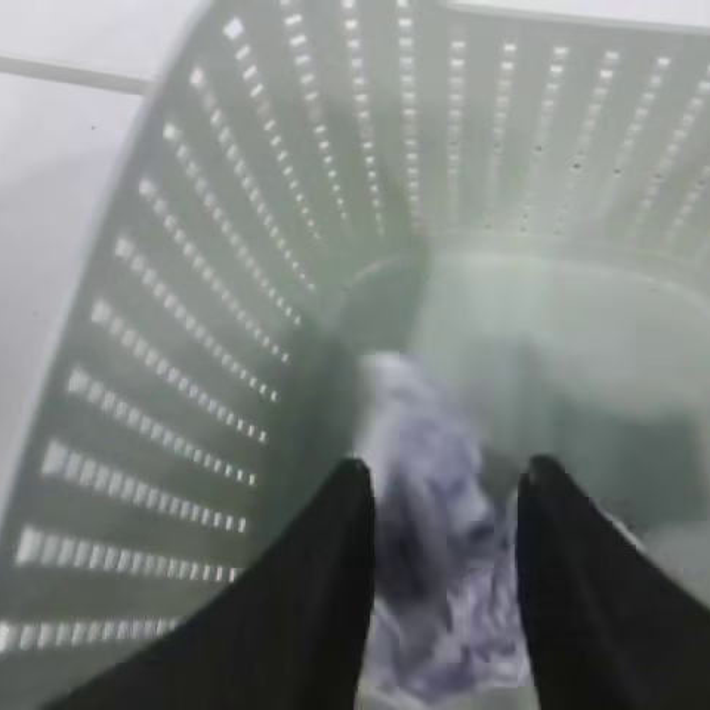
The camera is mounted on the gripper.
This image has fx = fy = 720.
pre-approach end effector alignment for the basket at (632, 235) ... Right by 5.3 cm and up by 1.4 cm.
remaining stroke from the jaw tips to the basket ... 8.9 cm.
